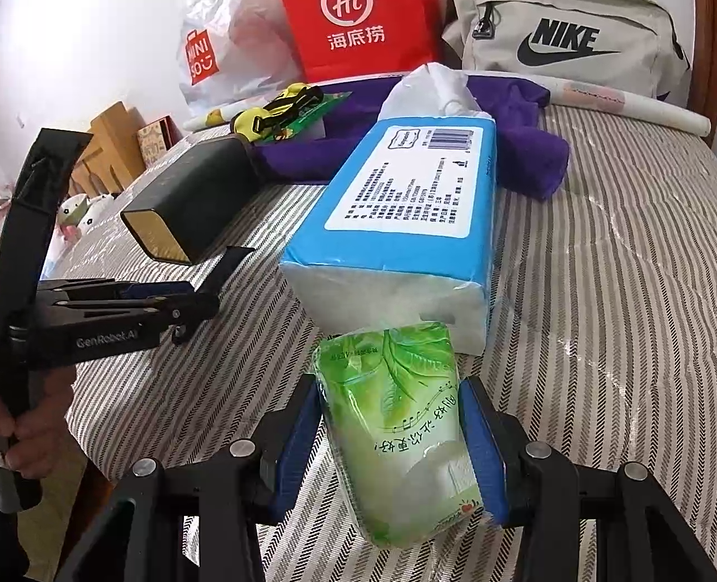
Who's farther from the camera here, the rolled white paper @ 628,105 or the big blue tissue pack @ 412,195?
rolled white paper
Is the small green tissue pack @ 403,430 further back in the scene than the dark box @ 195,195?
No
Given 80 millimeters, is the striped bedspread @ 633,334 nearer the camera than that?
No
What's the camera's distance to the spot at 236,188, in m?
0.298
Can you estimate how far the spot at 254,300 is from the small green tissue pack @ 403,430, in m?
0.151
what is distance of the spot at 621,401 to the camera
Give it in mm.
122
